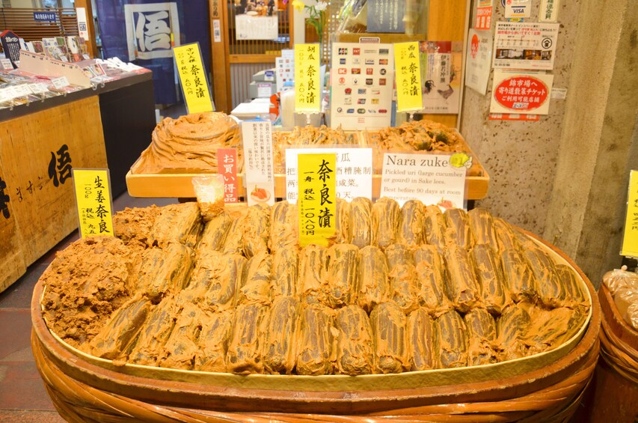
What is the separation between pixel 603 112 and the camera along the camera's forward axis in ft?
7.50

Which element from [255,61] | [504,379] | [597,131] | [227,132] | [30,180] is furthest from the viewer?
[255,61]

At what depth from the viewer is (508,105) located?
2.77 meters

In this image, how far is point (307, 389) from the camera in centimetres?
137

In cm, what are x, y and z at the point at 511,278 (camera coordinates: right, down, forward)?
(66, 23, 168)

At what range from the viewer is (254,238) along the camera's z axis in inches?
75.3

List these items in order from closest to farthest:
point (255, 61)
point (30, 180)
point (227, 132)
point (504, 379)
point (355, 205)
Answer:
point (504, 379) < point (355, 205) < point (227, 132) < point (30, 180) < point (255, 61)

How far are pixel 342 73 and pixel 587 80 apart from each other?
143 cm

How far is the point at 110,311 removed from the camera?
1632 millimetres

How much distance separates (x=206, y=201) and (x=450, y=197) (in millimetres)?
1088

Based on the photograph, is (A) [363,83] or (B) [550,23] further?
(A) [363,83]

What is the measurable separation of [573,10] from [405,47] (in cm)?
87

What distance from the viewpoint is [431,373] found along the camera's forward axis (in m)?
1.37

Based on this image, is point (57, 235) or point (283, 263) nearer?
point (283, 263)

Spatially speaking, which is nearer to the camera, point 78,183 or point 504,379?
point 504,379

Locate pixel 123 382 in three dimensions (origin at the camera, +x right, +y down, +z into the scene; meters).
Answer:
(-0.55, 0.48, 1.37)

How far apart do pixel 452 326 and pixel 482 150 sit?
1623mm

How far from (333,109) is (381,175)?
1037 millimetres

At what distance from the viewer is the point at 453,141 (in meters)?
2.75

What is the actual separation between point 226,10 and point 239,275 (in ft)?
25.5

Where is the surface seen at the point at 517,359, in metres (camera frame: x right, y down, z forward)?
(0.56, 0.42, 1.39)

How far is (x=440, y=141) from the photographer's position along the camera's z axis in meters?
2.69

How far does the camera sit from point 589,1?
8.00 ft
